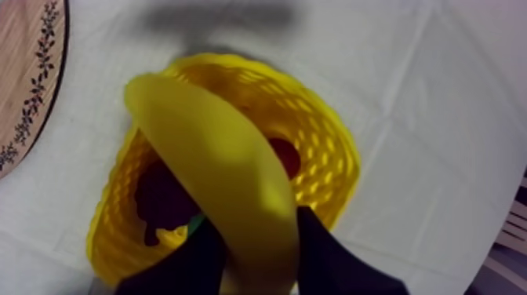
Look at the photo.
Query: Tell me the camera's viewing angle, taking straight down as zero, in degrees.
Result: 20 deg
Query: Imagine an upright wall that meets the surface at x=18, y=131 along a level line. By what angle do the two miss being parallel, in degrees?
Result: 81 deg
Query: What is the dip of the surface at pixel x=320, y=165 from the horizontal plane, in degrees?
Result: 73 deg
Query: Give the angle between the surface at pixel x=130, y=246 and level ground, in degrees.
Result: 63 deg
